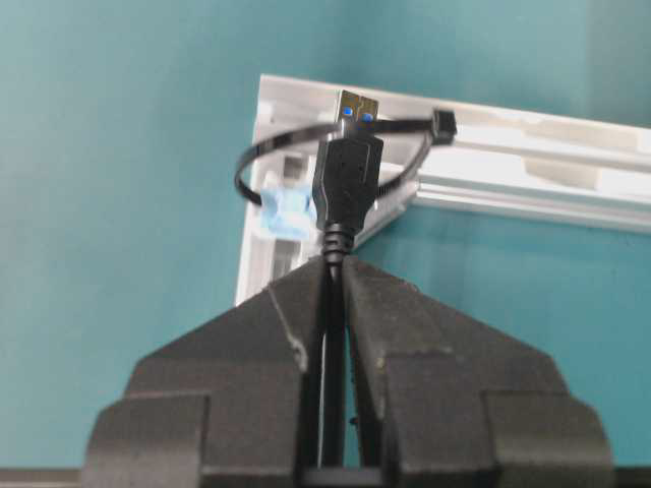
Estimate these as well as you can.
estimated depth of the point at <118, 192> ... 0.234 m
the point at <518, 270> z-depth ... 0.244 m
the point at <590, 192> depth ... 0.225 m
farther from camera (the point at <630, 82> vs the point at <553, 136>) ... the point at <630, 82>
depth reading for the point at <125, 303> ... 0.222 m
the point at <212, 171> camera range ... 0.240 m
